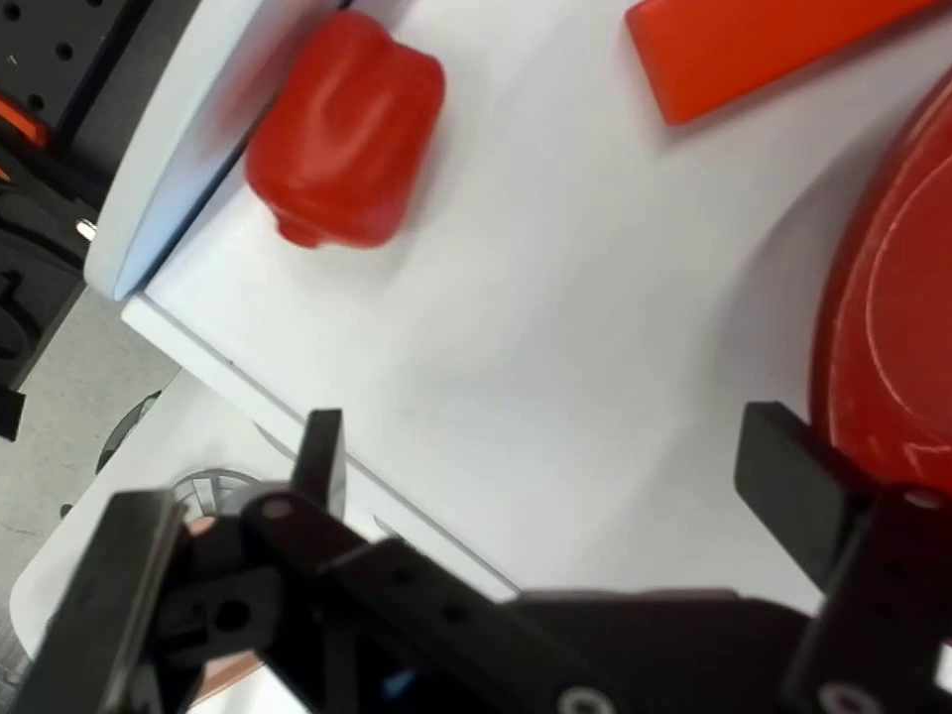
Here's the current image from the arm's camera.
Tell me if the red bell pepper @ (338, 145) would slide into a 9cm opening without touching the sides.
yes
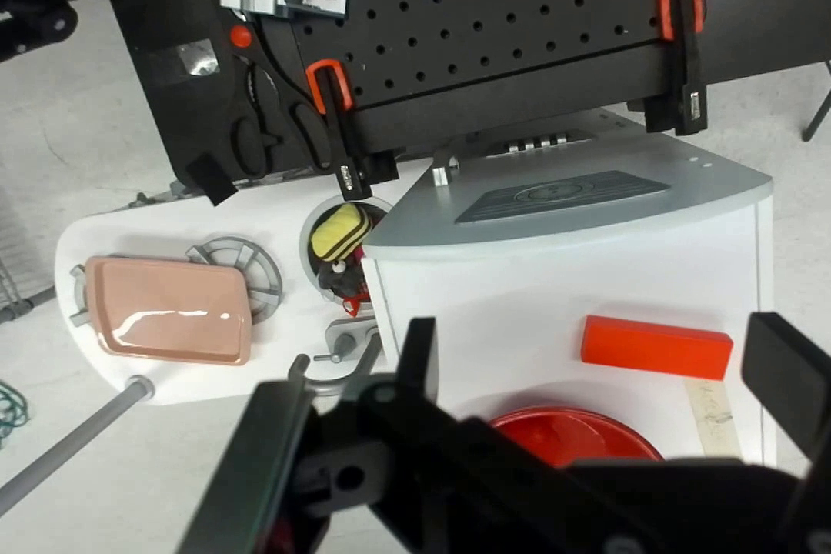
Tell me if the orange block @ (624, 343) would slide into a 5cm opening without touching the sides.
yes
